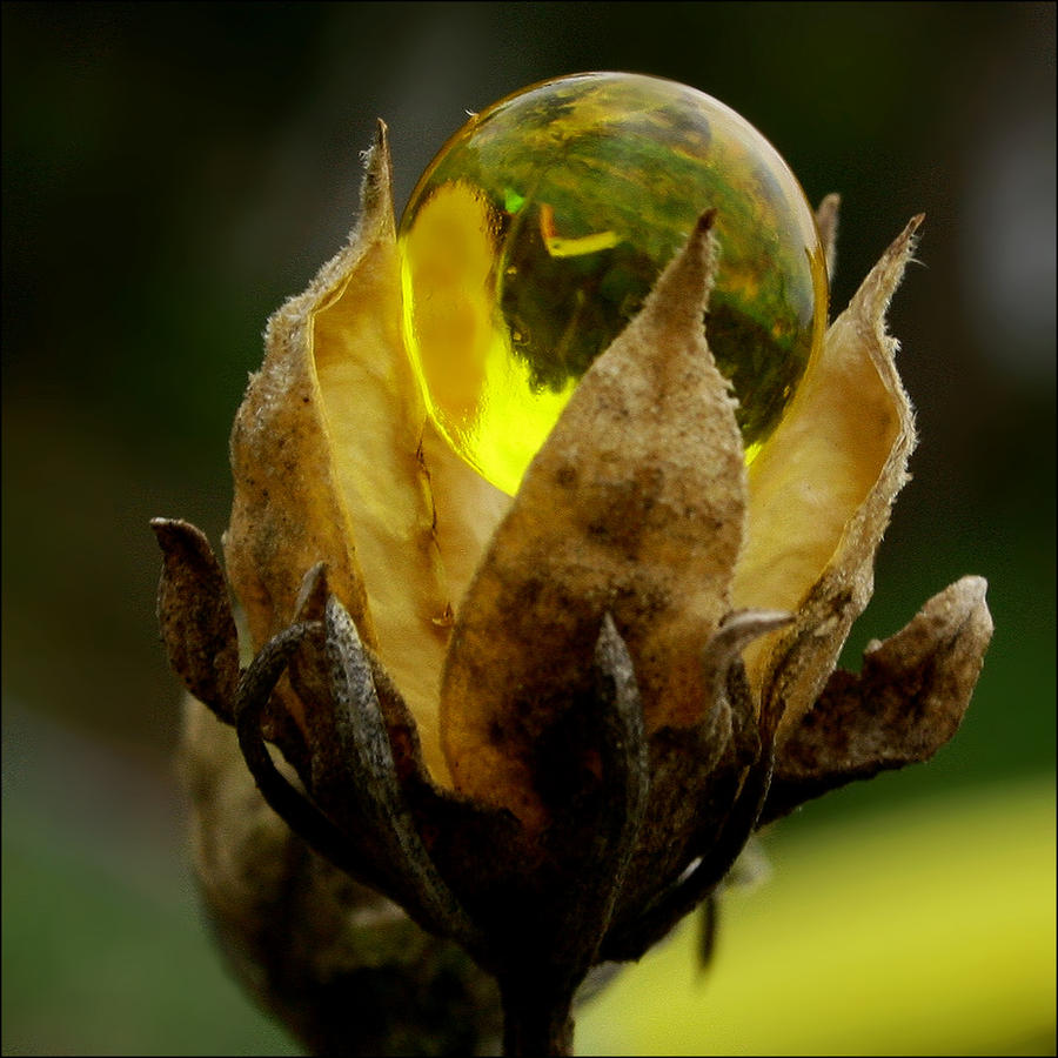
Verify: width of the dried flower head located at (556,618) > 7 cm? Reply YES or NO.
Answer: NO
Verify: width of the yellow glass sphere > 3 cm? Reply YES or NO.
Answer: NO
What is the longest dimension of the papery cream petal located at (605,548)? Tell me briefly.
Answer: The actual length of the papery cream petal located at (605,548) is close to 2.2 cm.
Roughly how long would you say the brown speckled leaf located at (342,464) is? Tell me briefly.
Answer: Taking its longest dimension, the brown speckled leaf located at (342,464) measures about 2.6 cm.
